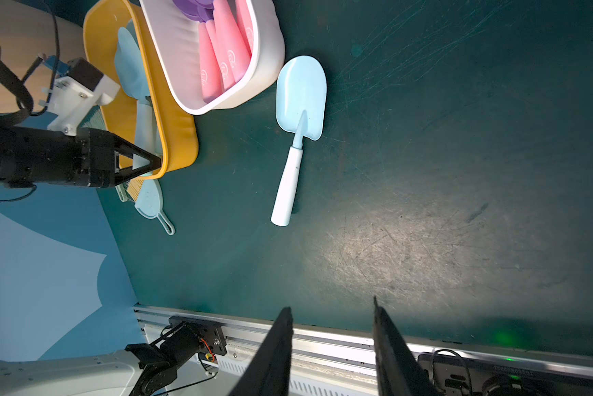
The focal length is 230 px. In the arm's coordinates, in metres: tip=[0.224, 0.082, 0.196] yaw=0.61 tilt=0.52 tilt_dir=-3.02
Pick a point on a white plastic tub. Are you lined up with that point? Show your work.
White plastic tub: pixel (174, 30)
Where the gripper would land: (404, 207)
Offset right in the image ≈ -0.320 m
Offset up in the image ≈ 0.205 m
Image right, in the arm's axes = (cos(yaw), sin(yaw)) = (cos(0.61), sin(0.61)) = (0.820, 0.573)
Image up, in the arm's axes = (-sin(yaw), cos(yaw)) = (-0.573, 0.820)
Move = offset right × image right + offset up × image up = -0.320 × (0.820, 0.573) + 0.205 × (-0.573, 0.820) = (-0.380, -0.015) m
Target = tip + move = (0.224, 0.082) + (-0.380, -0.015) = (-0.156, 0.067) m
Distance to move = √((-0.380)² + (-0.015)²) = 0.380 m
Lined up (within 0.02 m)? 0.380 ≥ 0.02, so no
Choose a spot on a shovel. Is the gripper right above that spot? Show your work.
Shovel: pixel (301, 90)
Where the gripper would land: (404, 207)
Offset right in the image ≈ -0.126 m
Offset up in the image ≈ 0.121 m
Image right, in the arm's axes = (cos(yaw), sin(yaw)) = (cos(0.61), sin(0.61)) = (0.820, 0.573)
Image up, in the arm's axes = (-sin(yaw), cos(yaw)) = (-0.573, 0.820)
Move = offset right × image right + offset up × image up = -0.126 × (0.820, 0.573) + 0.121 × (-0.573, 0.820) = (-0.173, 0.027) m
Target = tip + move = (0.224, 0.082) + (-0.173, 0.027) = (0.051, 0.109) m
Distance to move = √((-0.173)² + 0.027²) = 0.175 m
Lined up (within 0.02 m)? 0.175 ≥ 0.02, so no
